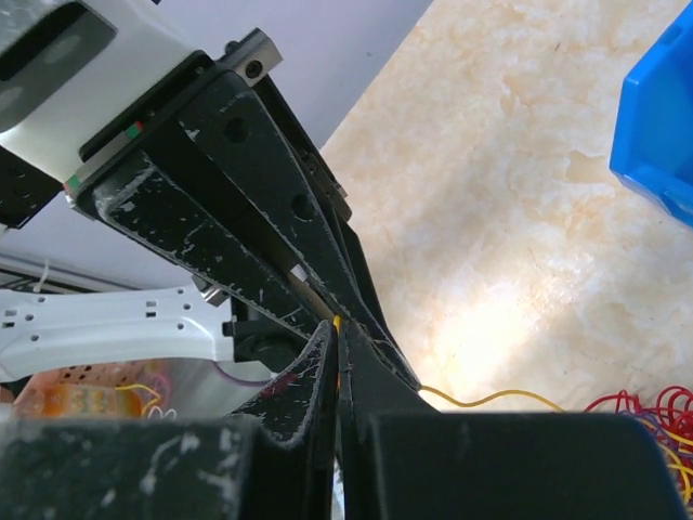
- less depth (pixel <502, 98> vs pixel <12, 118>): Pixel <12, 118>
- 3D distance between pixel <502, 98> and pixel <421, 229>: 15.4 cm
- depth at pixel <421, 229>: 49.5 cm
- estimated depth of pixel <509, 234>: 42.1 cm
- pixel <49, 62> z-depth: 11.8 cm
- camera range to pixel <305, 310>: 17.3 cm
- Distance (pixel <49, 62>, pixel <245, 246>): 7.4 cm
